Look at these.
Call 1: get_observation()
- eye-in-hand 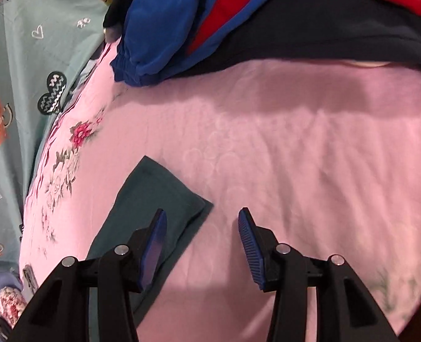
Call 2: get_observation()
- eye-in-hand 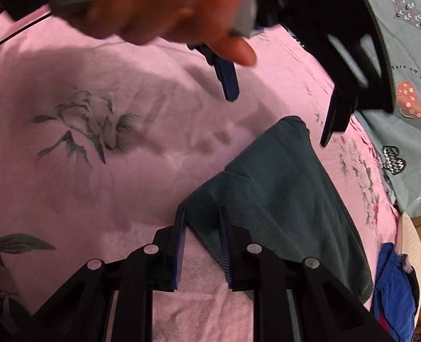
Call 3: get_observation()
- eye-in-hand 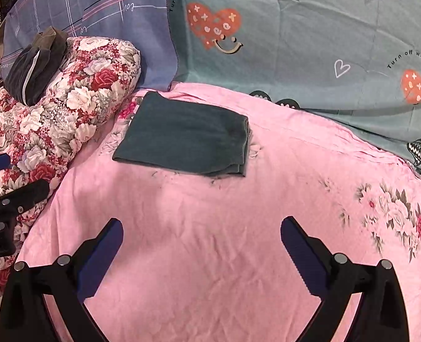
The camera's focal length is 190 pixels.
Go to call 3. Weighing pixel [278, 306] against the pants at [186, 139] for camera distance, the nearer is pixel [278, 306].
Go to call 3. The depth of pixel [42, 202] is 0.280 metres.
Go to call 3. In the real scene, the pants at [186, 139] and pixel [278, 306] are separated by 0.339 metres, point to point.
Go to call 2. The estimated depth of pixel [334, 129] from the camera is 0.111 metres.
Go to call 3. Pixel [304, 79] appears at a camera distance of 0.396 metres.
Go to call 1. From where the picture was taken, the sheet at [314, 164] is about 0.116 metres away.
